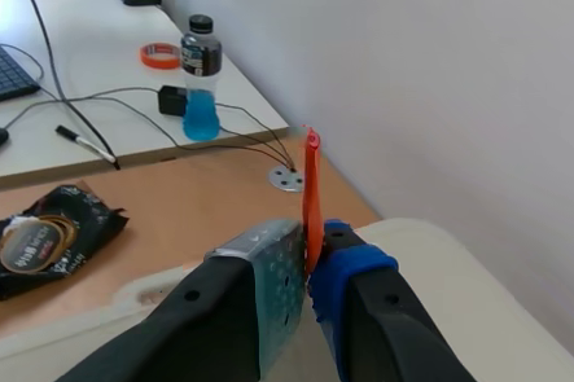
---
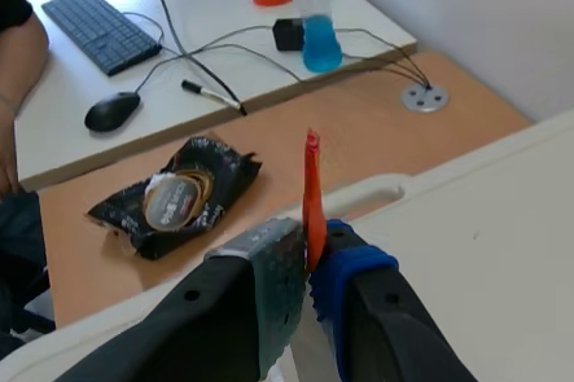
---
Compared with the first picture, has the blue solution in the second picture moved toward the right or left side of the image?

right

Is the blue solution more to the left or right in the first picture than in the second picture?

left

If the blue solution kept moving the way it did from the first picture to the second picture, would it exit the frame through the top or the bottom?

the top

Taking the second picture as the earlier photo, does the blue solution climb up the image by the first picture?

no

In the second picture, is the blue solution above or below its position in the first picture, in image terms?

above

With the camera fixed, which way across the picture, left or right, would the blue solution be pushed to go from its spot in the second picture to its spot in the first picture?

left

